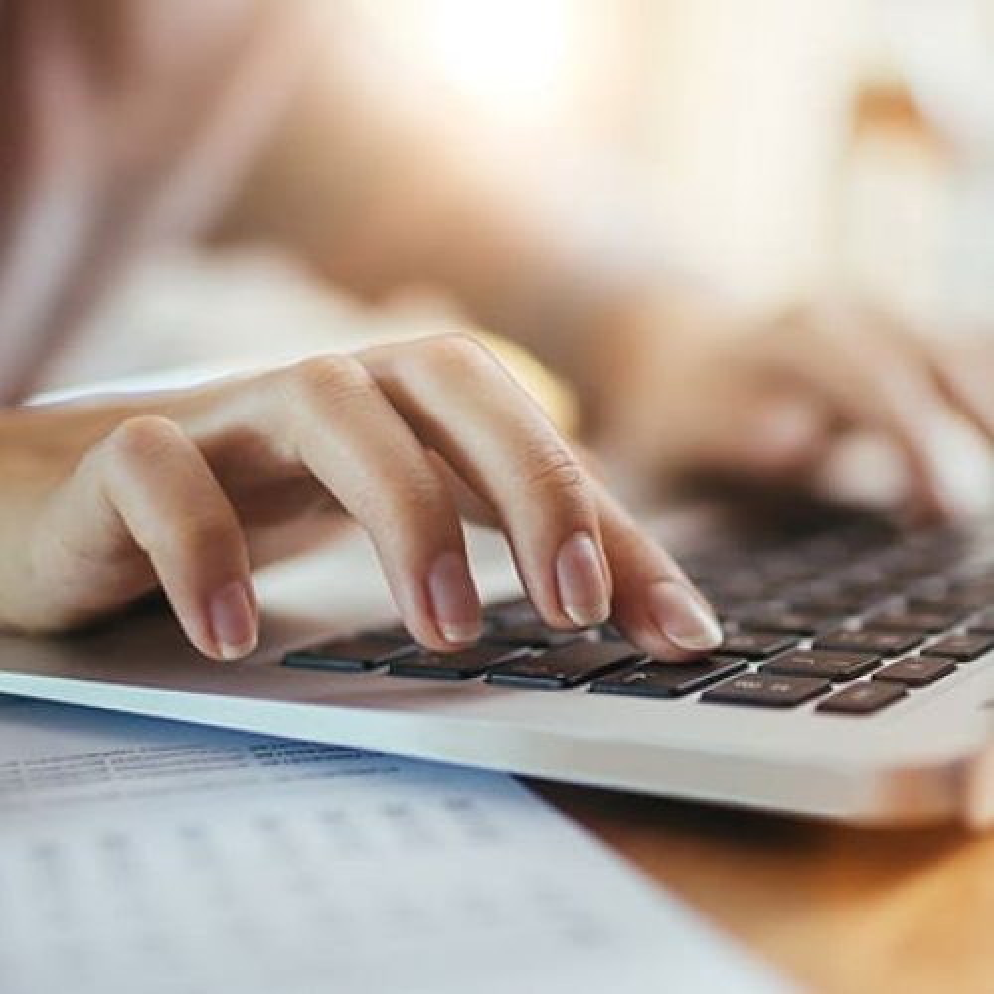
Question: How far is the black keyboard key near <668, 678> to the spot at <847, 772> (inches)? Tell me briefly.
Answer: Approximately 1.6in.

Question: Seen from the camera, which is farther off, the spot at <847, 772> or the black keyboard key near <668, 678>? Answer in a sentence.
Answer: That would be the black keyboard key near <668, 678>.

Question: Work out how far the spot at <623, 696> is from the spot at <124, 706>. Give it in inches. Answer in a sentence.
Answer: They're about 2.3in apart.

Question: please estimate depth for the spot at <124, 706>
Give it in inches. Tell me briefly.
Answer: 11.4in.

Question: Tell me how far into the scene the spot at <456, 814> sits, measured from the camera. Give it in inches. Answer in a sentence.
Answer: I'd say 10.4in.

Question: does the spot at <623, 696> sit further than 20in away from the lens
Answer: Nope

